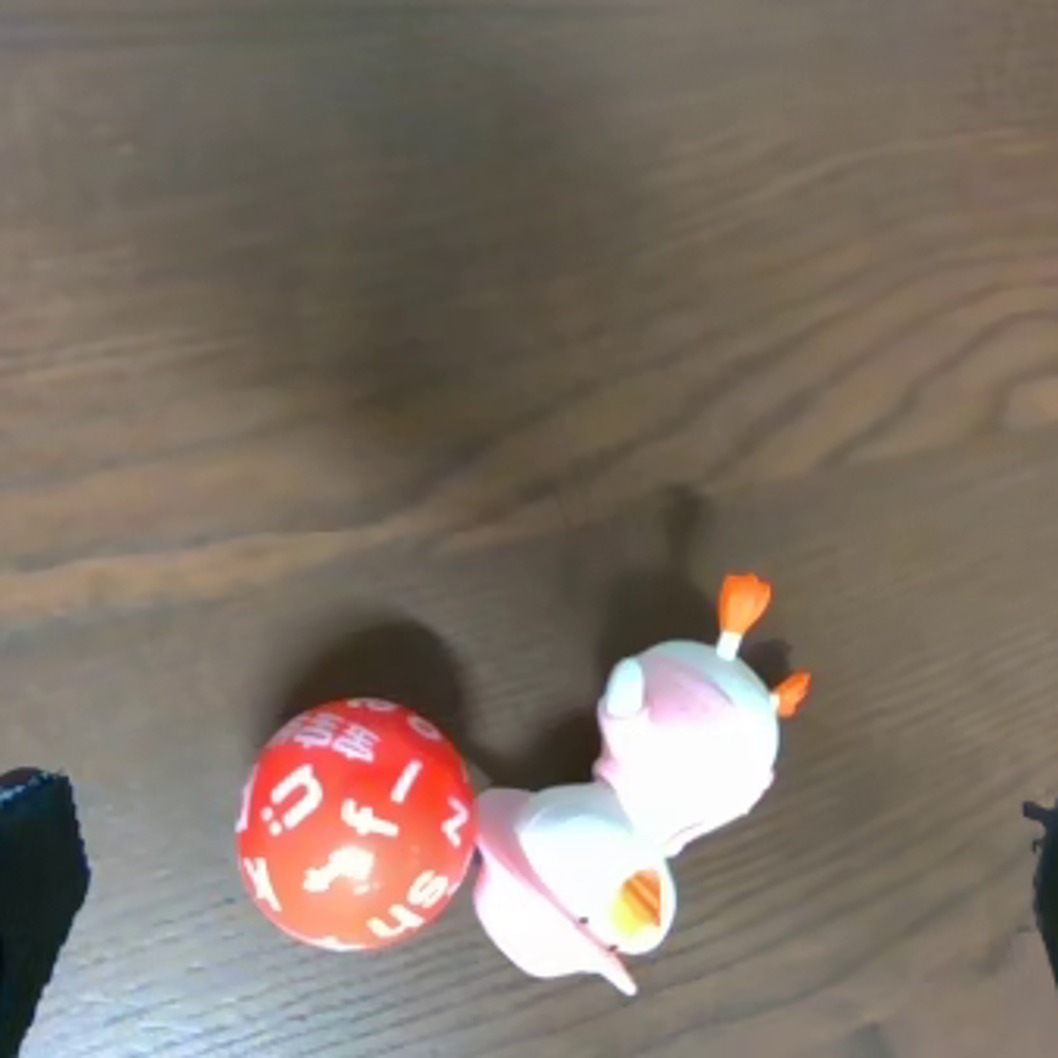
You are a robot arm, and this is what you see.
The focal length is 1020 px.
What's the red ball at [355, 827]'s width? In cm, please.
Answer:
~5.8 cm.
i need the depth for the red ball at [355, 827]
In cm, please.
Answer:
~24.6 cm.
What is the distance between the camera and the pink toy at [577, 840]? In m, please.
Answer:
~0.275 m.
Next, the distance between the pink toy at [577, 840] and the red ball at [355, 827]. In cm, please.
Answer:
~6.4 cm.
